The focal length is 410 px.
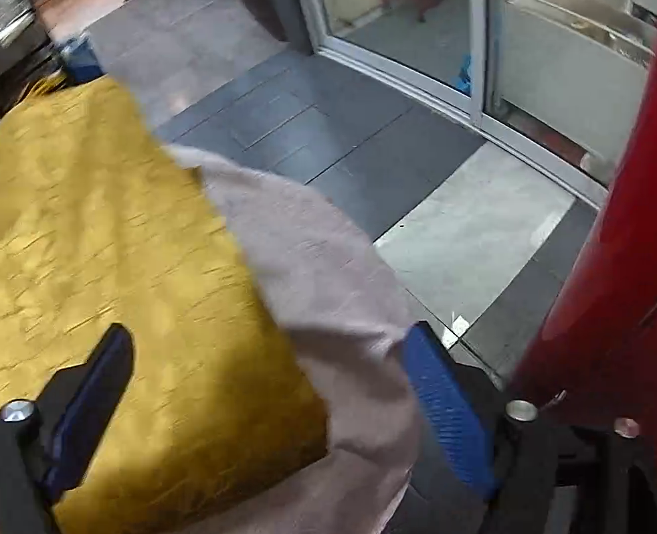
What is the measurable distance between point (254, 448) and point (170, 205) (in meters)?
0.108

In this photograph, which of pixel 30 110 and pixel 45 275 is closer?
pixel 45 275

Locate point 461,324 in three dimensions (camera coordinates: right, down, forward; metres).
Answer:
(0.308, 0.138, 0.910)

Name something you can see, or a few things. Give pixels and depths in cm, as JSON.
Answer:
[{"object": "grey tiled floor", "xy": [336, 117], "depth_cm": 134.6}]

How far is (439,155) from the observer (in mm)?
1174

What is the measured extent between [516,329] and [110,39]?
3.175 meters

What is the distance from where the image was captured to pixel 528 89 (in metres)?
1.015

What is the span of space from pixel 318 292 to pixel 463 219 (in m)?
0.921

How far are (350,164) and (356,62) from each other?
0.567 metres

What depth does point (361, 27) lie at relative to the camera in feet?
5.228

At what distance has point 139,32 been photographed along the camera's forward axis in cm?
235.1

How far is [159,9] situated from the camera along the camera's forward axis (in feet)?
8.525

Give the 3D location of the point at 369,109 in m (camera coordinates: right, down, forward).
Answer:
(0.153, -0.538, 1.342)

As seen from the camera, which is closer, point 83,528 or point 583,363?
point 83,528

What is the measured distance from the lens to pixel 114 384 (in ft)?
0.294

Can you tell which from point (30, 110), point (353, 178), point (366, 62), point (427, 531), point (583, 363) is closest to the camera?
point (30, 110)

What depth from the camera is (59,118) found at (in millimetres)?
186

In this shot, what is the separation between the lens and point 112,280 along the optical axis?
0.154 meters
